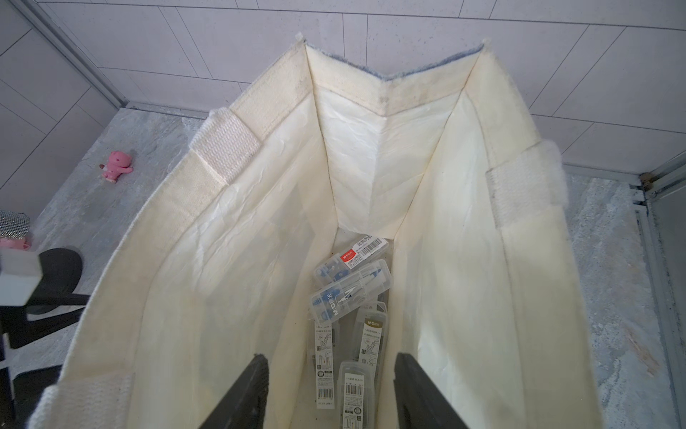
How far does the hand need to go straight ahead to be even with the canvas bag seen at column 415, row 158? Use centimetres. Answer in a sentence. The along-axis distance from the fingertips to the canvas bag seen at column 415, row 158 works out to 17.9 cm.
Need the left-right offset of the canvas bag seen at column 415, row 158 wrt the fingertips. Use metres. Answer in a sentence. Measured sideways from the fingers, the position of the canvas bag seen at column 415, row 158 is 0.080 m right.
